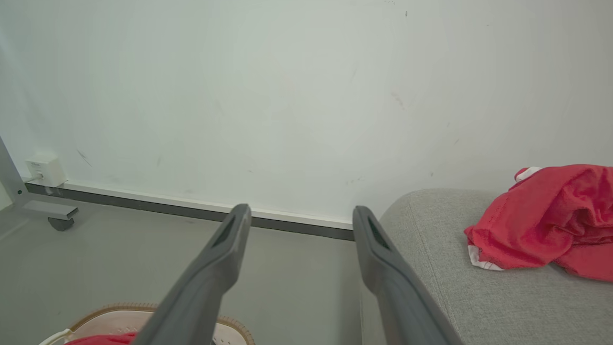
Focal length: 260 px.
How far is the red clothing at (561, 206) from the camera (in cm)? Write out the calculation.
Physical size: about 10.0 cm
Endpoints: (555, 262), (566, 165)
Size in the image = sqrt((566 - 555)^2 + (262 - 165)^2) = 98 px
Distance from the camera = focal length * physical size / size in the image = 260 * 10.0 / 98 = 26.5 cm
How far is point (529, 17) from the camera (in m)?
0.466
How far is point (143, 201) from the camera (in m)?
0.841
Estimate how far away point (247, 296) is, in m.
0.624
